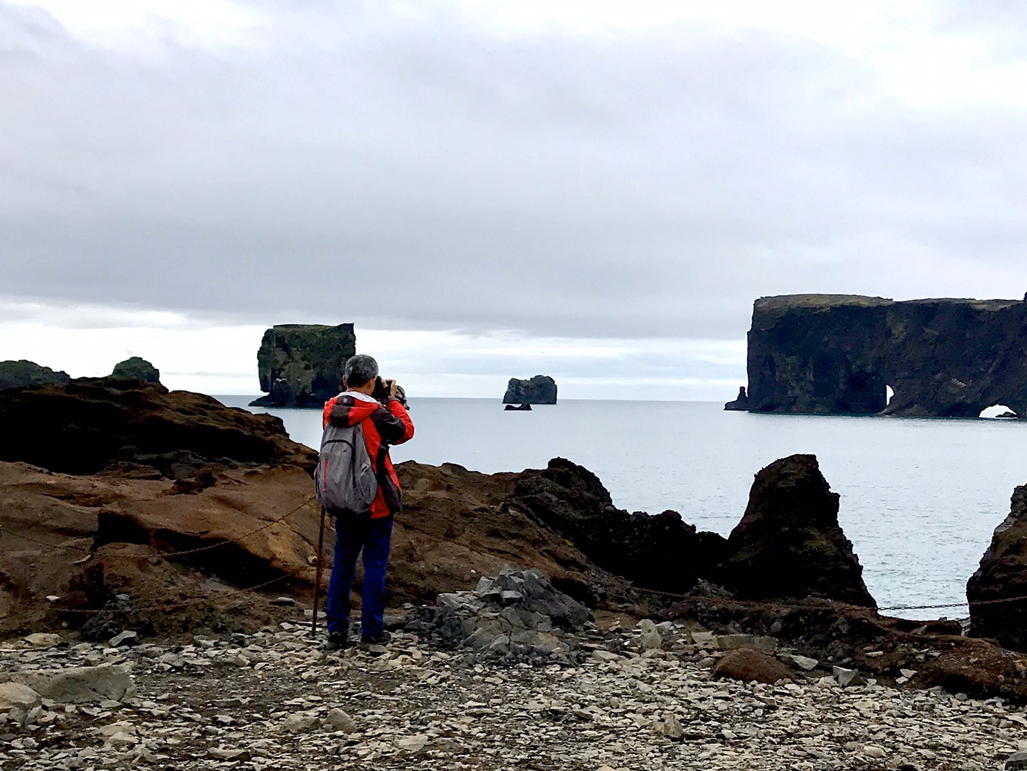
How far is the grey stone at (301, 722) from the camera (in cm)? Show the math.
Edges: (280, 725), (320, 719)
Actual size: about 27.0 cm
Size in pixels = sqrt((320 - 280)^2 + (725 - 719)^2) = 40 px
Focal length: about 1090 px
Depth = focal length * actual size / size in pixels = 1090 * 27.0 / 40 = 735.8 cm
